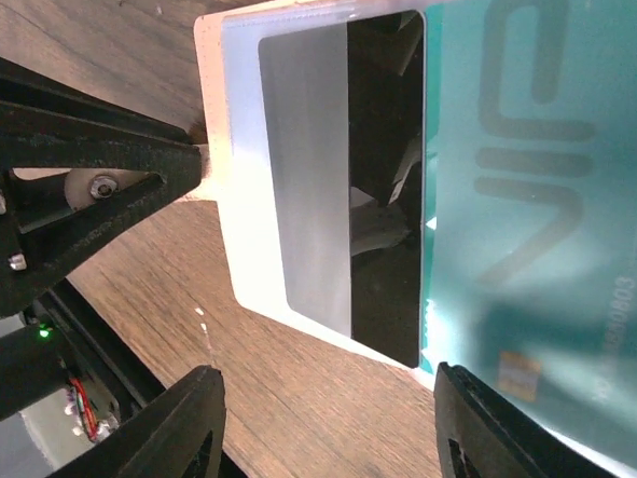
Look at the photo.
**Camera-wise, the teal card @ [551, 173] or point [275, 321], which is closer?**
The teal card @ [551, 173] is the nearer one.

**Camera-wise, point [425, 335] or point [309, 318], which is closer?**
Point [425, 335] is the nearer one.

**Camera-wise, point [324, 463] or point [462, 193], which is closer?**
Point [462, 193] is the nearer one.

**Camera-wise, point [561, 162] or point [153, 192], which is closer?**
Point [561, 162] is the nearer one.

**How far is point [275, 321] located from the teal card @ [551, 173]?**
Somewhere around 11.8 cm.

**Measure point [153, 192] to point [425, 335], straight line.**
About 10.0 cm.

